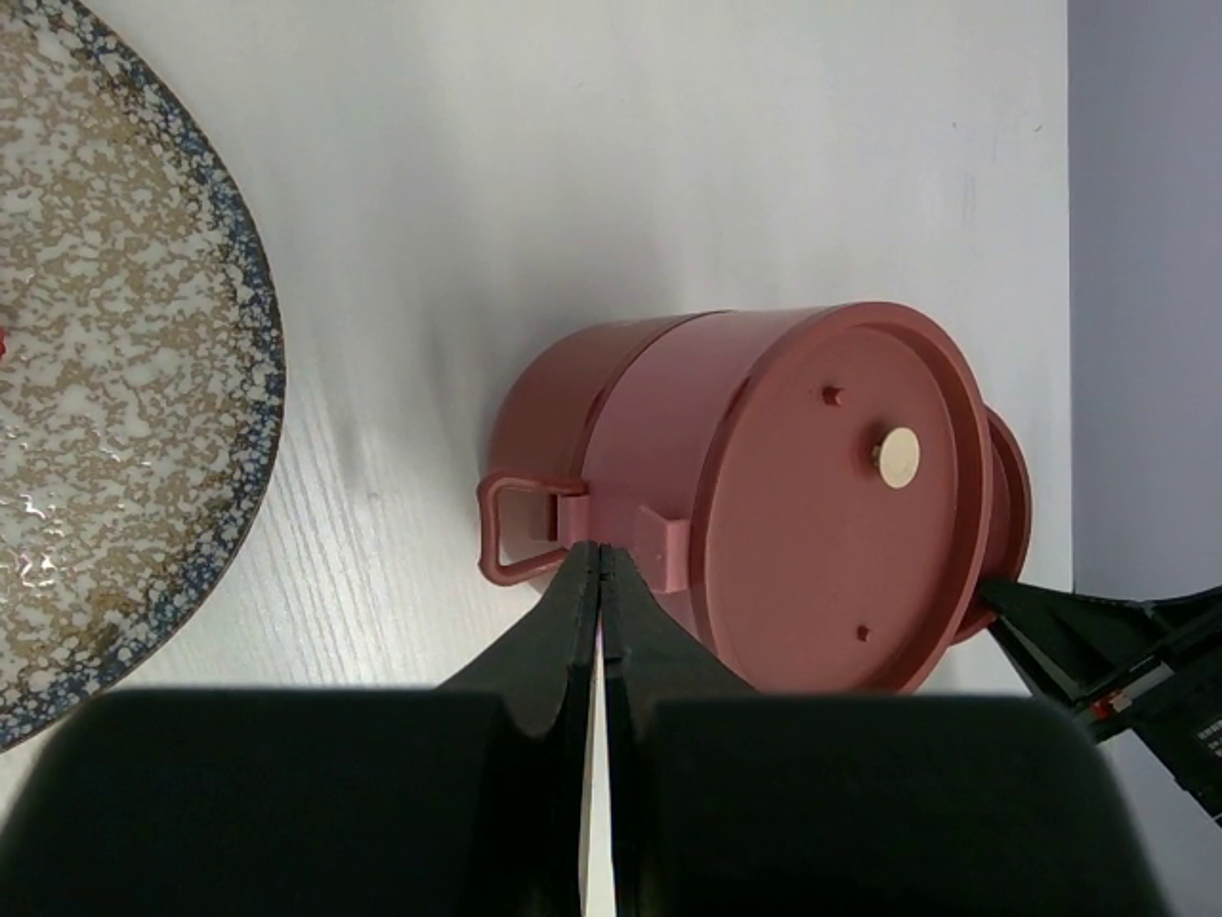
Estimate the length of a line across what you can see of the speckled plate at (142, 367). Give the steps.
Actual size ≈ 20.0 cm
Endpoints: (142, 62), (142, 660)
Size in pixels = 660 − 62 = 598 px
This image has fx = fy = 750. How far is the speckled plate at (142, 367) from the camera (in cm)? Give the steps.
Depth = focal length × actual size / size in pixels = 750 × 20.0 / 598 = 25.1 cm
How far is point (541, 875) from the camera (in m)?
0.058
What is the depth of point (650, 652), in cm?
8.9
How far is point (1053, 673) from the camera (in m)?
0.414
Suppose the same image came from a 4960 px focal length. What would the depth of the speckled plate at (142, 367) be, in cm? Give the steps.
Depth = focal length × actual size / size in pixels = 4960 × 20.0 / 598 = 165.9 cm
